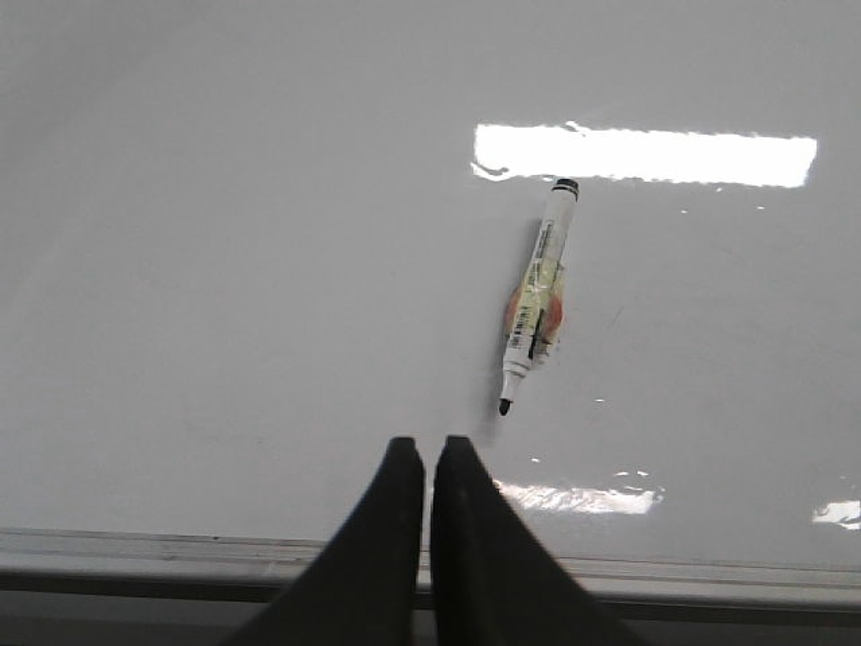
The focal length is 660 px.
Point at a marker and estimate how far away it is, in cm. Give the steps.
Pixel: (533, 296)
Opposite edges: (525, 376), (560, 179)
Size in pixels = √((560 - 525)² + (376 - 179)²) = 200 px
Physical size ≈ 11.3 cm
Depth = focal length × physical size / size in pixels = 660 × 11.3 / 200 = 37.3 cm
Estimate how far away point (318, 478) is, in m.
0.331
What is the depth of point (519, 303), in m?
0.351
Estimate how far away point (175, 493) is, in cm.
32.4
